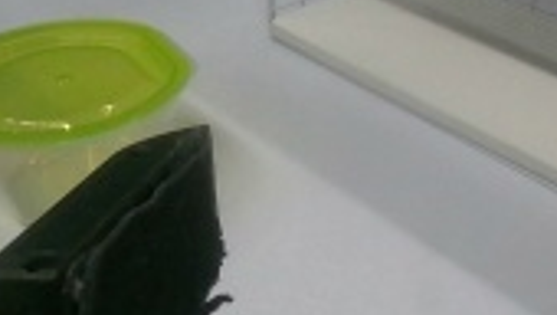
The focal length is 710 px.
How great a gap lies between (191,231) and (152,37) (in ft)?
0.91

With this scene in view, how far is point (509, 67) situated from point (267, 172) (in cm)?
17.1

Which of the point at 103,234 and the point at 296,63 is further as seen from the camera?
the point at 296,63

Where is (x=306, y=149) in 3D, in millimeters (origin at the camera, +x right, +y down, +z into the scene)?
(16, -4, 391)

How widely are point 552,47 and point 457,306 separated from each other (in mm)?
229

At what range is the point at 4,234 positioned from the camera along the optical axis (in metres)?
0.35

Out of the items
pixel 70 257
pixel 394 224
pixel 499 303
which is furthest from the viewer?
pixel 394 224

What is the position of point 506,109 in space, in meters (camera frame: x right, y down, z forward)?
(0.130, -0.027, 0.392)

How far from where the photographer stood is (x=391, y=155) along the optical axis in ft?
1.26

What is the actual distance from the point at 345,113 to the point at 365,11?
0.11 meters

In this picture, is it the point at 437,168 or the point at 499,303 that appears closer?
the point at 499,303

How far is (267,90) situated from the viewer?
1.439 feet

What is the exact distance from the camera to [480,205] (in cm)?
34.7

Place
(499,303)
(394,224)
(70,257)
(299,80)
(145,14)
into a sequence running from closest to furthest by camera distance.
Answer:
(70,257) → (499,303) → (394,224) → (299,80) → (145,14)

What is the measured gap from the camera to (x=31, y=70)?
1.121 feet

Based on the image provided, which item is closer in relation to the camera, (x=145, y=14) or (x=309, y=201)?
(x=309, y=201)

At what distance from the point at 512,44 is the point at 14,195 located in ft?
1.00

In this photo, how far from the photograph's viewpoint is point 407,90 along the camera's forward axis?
414mm

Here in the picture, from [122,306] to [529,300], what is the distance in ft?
0.84

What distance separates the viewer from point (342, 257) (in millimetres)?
324

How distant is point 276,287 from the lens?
312 mm

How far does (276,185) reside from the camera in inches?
14.44

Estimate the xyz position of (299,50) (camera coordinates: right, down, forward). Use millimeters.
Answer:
(15, -70, 471)
